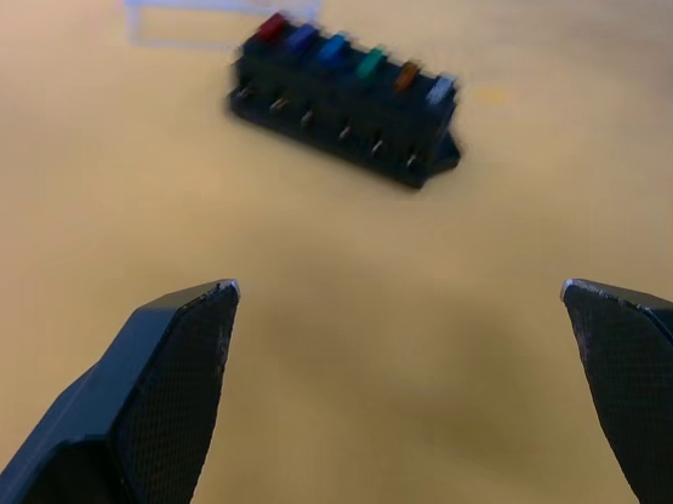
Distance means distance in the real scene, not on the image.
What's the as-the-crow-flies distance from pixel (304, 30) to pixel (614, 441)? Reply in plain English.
Somewhere around 8.0in.
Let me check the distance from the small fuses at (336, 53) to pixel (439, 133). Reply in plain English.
That's roughly 2.3in.
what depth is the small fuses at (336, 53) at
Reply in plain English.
Estimated at 8.2in.
